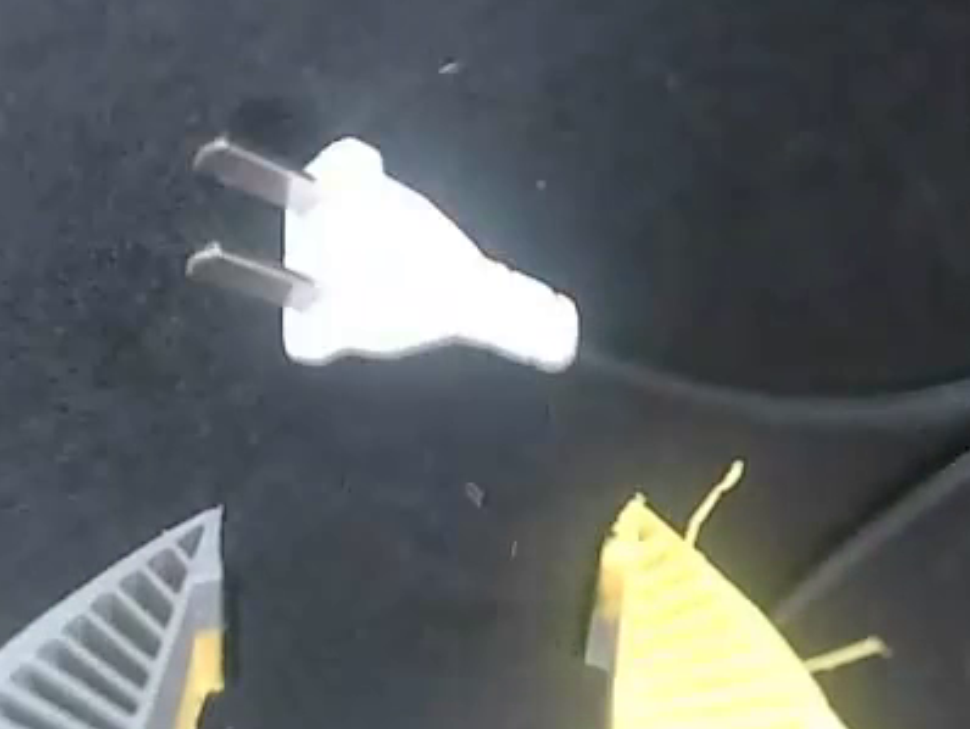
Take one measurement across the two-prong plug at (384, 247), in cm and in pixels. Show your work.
Actual size ≈ 2.3 cm
Edge pixels: (382, 356), (386, 170)
Size in pixels = √((386 − 382)² + (356 − 170)²) = 186 px
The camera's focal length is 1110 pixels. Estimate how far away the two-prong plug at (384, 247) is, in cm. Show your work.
Distance = focal length × actual size / size in pixels = 1110 × 2.3 / 186 = 13.7 cm
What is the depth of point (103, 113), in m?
0.128
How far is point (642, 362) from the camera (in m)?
0.149
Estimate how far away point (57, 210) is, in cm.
13.4
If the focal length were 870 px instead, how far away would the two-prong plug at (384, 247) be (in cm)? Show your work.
Distance = focal length × actual size / size in pixels = 870 × 2.3 / 186 = 10.8 cm
